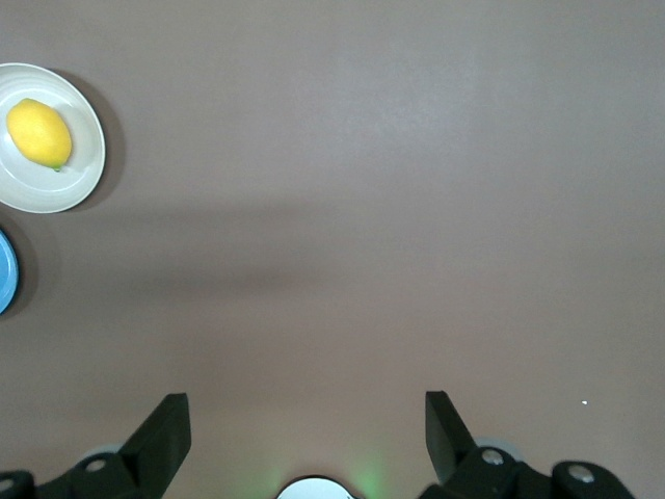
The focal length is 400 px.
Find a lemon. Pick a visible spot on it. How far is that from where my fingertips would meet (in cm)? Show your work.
Where the fingertips would meet: pixel (308, 397), depth ~ 16.4 cm
Lemon: pixel (40, 133), depth ~ 50.3 cm
Ahead = object depth - fingertip depth = 50.3 - 16.4 = 33.9 cm
Right of the fingertips ~ -36.2 cm
Down from the fingertips ~ -20.8 cm
Straight-line distance = sqrt(ahead**2 + right**2 + down**2) = sqrt(33.9**2 + (-36.2)**2 + (-20.8)**2) = 53.8 cm
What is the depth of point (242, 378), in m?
0.645
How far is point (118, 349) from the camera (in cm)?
63.2
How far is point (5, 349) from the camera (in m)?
0.630
